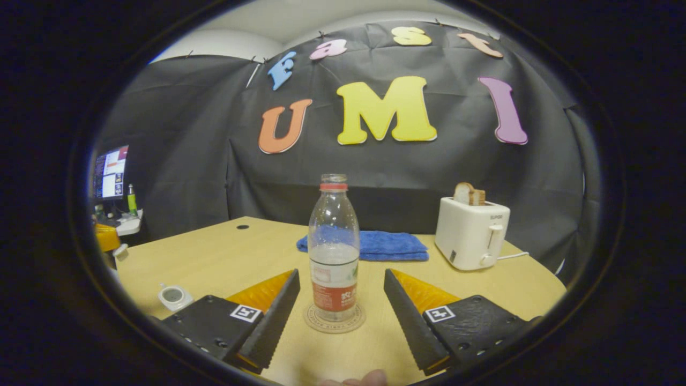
(1) 80 centimetres — is the folded blue towel seen at column 375, row 245 closer than that to the camera?
Solution: Yes.
(2) Estimate the distance between the camera and the round coaster seen at column 334, row 320. Report lengths in cm. Leave out the unit.
Solution: 18.7
(3) How far off is the white toaster seen at column 470, row 233 from whoever took this picture in cm? Leave out the unit.
Solution: 28.8
(4) Tell me the distance between pixel column 417, row 143 and the white toaster seen at column 470, row 233. Report lengths in cm. Leave out the unit.
Solution: 40.1
